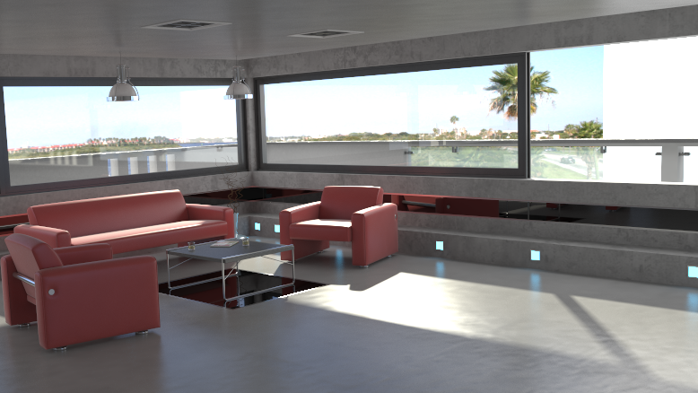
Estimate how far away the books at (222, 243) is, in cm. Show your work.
Opposite edges: (210, 245), (238, 242)
Real span ≈ 31.8 cm
Span in pixels = sqrt((238 - 210)^2 + (245 - 242)^2) = 28 px
Focal length ≈ 800 px
Distance from the camera = focal length * real span / span in pixels = 800 * 31.8 / 28 = 908.6 cm
